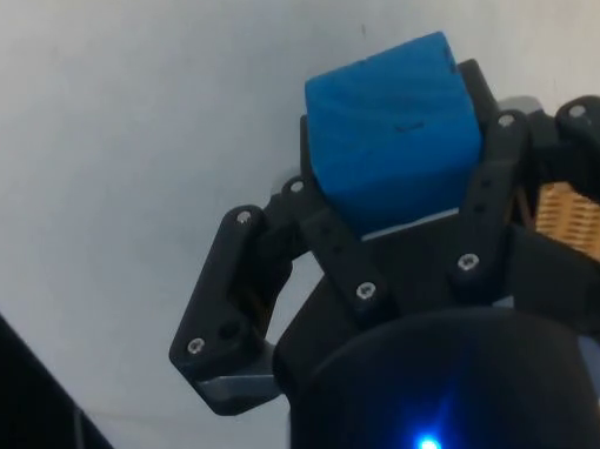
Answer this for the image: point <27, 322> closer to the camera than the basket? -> No
